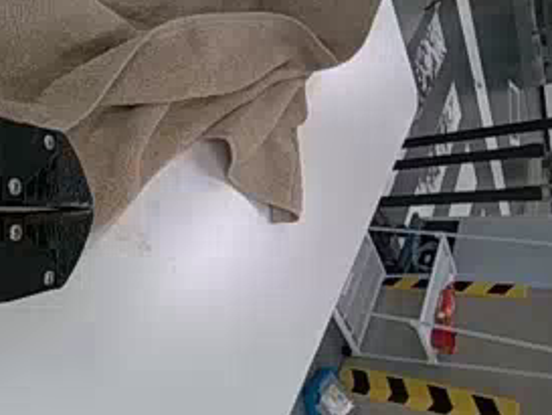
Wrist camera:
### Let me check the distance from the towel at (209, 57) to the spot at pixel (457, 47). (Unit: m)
5.041 m

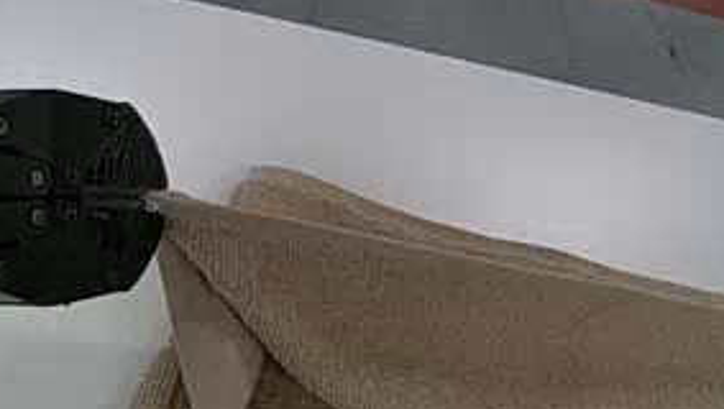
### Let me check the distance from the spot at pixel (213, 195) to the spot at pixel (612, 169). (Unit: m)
0.253 m

